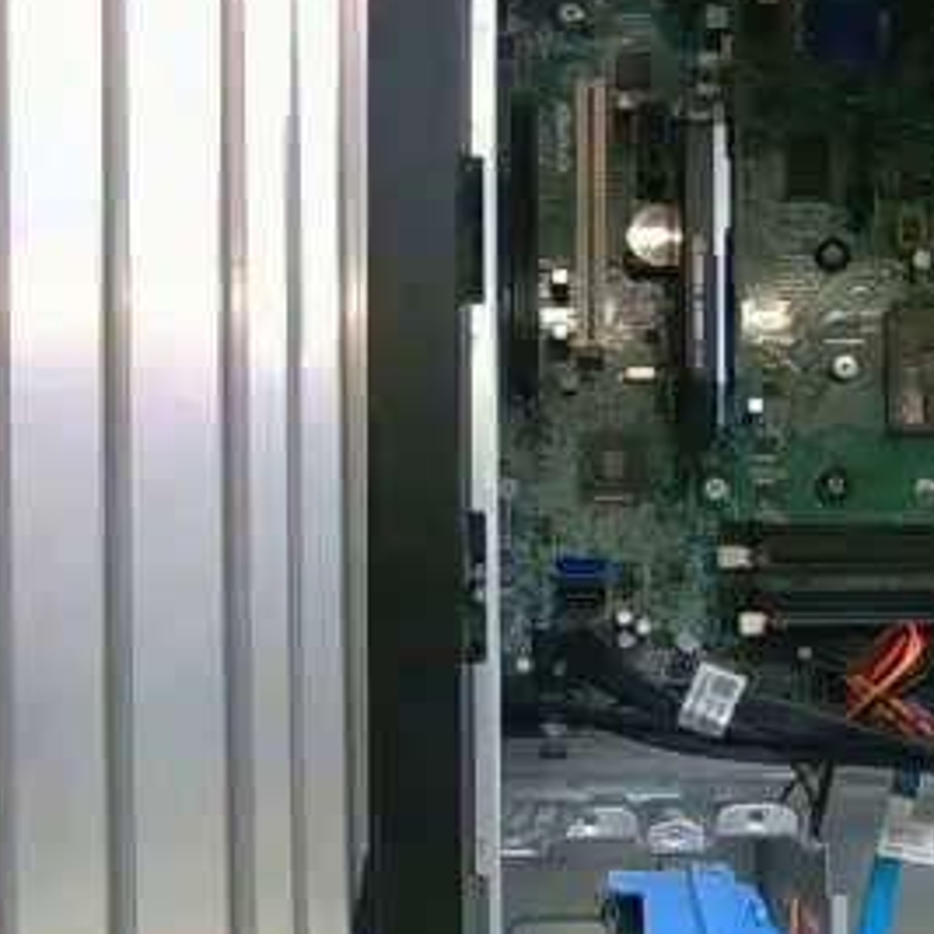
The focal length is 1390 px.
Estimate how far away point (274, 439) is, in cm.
46.1
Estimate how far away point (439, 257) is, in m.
0.287
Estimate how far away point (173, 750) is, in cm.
45.9
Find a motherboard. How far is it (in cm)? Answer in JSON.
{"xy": [876, 323], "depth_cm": 44.8}
